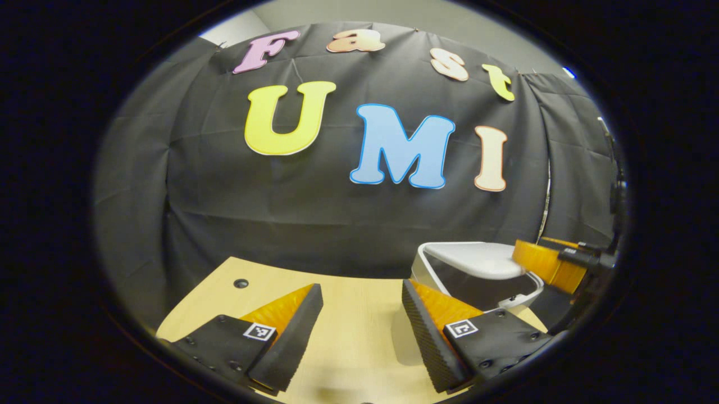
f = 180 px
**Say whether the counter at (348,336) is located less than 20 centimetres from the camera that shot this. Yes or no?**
no

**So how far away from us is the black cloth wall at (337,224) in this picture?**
65.9 centimetres

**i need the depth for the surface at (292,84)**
51.5 centimetres

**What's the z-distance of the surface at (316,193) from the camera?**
62.5 centimetres

